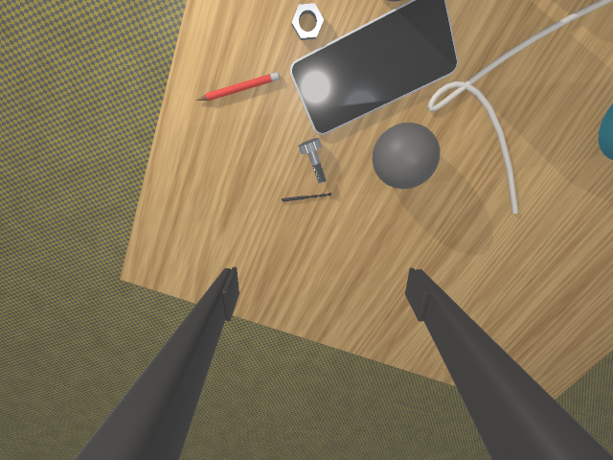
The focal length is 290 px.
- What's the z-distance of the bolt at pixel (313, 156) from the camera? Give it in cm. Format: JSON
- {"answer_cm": 31.9}
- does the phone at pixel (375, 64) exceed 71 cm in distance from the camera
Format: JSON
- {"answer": false}
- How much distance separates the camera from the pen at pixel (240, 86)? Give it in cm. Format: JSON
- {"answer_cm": 29.7}
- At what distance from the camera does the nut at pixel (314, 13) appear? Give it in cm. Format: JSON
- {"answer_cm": 26.9}
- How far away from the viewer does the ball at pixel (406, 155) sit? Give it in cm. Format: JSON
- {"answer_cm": 27.5}
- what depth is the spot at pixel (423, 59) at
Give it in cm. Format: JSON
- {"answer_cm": 29.2}
